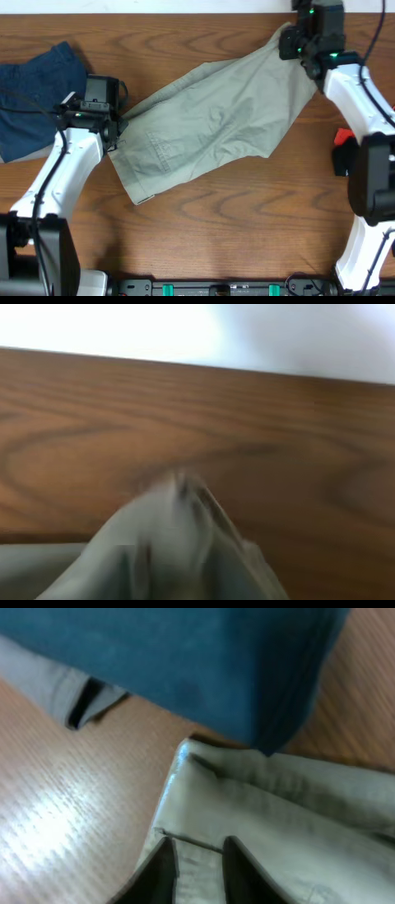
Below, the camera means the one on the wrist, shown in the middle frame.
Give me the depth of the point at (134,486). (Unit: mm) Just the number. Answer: 255
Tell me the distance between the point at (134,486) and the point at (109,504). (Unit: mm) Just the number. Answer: 21
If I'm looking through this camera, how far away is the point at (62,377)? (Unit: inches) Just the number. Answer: 11.6
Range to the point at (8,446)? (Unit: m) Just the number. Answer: 0.269
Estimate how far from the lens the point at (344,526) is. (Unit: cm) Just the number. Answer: 24.3
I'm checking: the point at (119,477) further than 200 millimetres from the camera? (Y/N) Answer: Y
